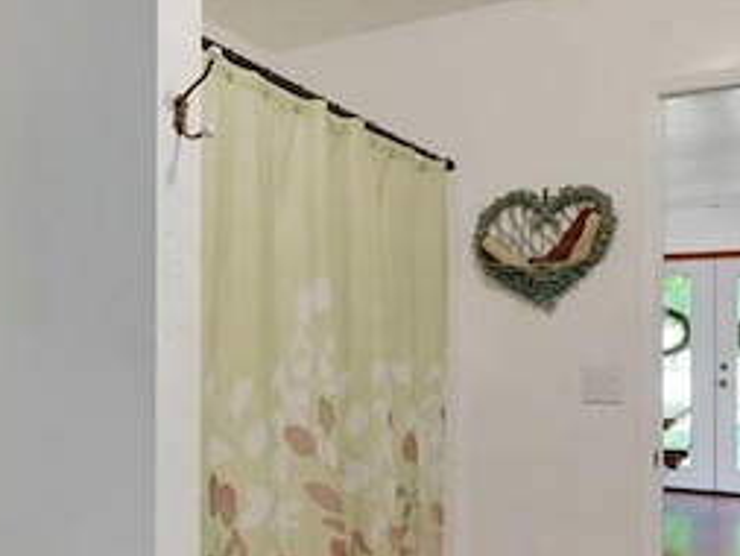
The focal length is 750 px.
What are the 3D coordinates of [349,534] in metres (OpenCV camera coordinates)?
(-0.07, 0.70, 1.98)

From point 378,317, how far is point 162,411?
3.47 feet

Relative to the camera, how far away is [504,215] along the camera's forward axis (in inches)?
105

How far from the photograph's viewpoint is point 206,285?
5.26ft

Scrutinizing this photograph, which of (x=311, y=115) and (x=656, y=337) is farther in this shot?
(x=656, y=337)

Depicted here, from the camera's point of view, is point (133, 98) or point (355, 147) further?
point (355, 147)

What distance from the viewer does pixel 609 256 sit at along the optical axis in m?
2.51

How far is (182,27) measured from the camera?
4.24 feet

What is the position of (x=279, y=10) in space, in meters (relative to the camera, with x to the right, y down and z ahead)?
(-0.34, -0.93, 2.71)

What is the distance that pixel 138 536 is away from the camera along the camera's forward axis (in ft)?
3.88

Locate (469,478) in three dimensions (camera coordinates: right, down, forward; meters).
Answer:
(0.33, 0.72, 2.65)

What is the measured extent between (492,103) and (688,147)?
7.88 feet

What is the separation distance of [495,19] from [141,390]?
203 centimetres

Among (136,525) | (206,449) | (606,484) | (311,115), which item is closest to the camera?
(136,525)

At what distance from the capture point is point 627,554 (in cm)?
238

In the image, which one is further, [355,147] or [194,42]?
[355,147]

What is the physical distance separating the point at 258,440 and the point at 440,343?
1062 millimetres

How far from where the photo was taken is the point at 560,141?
261cm

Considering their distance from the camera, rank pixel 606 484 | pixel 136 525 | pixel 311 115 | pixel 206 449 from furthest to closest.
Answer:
1. pixel 606 484
2. pixel 311 115
3. pixel 206 449
4. pixel 136 525

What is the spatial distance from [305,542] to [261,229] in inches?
30.5

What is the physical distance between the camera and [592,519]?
2450 mm

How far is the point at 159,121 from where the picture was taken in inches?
48.6

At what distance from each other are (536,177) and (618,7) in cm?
57
